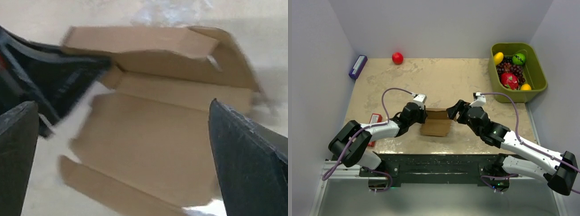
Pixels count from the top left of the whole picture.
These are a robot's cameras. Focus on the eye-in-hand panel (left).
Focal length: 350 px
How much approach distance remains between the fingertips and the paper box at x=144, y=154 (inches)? It's 2.1 in.
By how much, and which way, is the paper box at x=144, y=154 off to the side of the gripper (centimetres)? 1.9 cm right, roughly.
